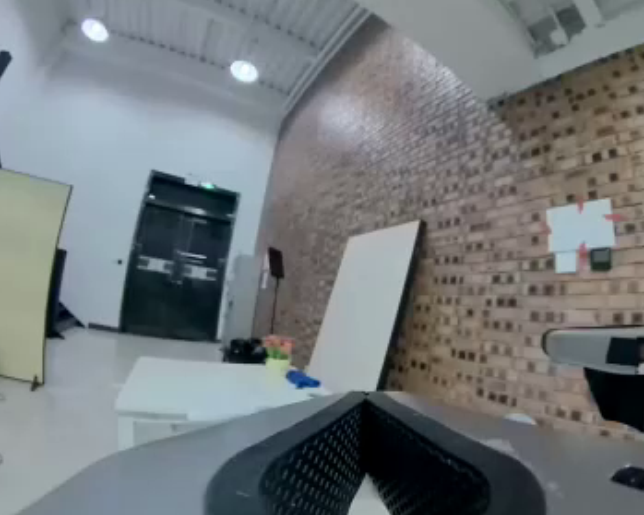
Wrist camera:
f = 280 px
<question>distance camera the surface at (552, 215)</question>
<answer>1.06 metres</answer>
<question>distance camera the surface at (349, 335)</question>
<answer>1.97 metres</answer>
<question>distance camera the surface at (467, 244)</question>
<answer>1.49 metres</answer>
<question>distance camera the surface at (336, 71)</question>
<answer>4.06 metres</answer>
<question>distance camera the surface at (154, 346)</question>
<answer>4.58 metres</answer>
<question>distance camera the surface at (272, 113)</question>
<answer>6.53 metres</answer>
